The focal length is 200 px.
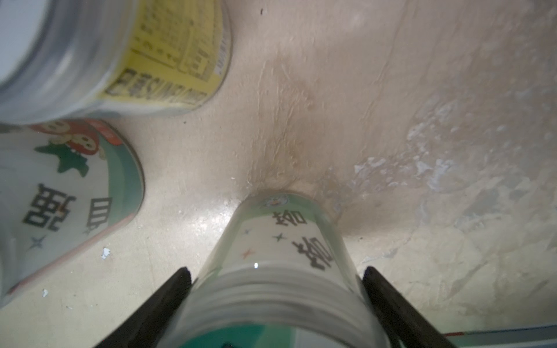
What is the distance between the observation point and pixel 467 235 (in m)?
0.129

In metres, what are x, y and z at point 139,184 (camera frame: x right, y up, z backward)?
(-0.093, -0.008, -0.134)

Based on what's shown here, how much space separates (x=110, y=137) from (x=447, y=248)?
0.230 meters

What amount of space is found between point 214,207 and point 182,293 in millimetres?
59

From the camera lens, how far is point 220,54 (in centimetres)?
10.1

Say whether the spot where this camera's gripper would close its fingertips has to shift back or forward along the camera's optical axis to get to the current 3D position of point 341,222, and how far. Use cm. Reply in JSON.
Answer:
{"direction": "forward", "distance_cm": 3.9}

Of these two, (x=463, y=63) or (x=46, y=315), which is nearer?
(x=463, y=63)

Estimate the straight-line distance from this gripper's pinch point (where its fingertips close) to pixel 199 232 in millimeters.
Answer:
76

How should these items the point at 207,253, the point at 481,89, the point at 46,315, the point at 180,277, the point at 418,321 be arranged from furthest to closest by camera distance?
the point at 46,315 → the point at 207,253 → the point at 481,89 → the point at 180,277 → the point at 418,321

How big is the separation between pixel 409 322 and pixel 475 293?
12.7cm

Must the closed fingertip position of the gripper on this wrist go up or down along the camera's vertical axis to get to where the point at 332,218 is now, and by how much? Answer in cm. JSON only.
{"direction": "up", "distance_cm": 2.1}

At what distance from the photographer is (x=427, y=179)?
0.403 feet

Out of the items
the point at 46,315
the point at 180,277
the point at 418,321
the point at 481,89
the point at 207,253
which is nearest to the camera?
the point at 418,321

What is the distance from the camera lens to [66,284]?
168mm

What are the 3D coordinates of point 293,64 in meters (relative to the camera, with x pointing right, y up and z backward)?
(0.011, 0.058, -0.114)

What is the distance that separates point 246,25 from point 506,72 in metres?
0.145

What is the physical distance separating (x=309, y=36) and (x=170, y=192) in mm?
130

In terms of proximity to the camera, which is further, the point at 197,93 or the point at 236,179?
the point at 236,179

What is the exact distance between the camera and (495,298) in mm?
138

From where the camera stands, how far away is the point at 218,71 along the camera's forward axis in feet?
0.345

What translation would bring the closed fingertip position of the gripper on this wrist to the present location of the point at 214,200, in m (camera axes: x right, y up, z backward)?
(-0.043, 0.032, -0.043)

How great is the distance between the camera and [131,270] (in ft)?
0.521

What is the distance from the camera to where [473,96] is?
0.110 metres

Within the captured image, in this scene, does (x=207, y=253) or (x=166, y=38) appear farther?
(x=207, y=253)

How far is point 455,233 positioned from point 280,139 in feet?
0.426

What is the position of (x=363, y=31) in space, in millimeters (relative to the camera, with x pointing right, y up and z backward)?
(48, 72, -107)

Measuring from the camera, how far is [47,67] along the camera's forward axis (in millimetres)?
46
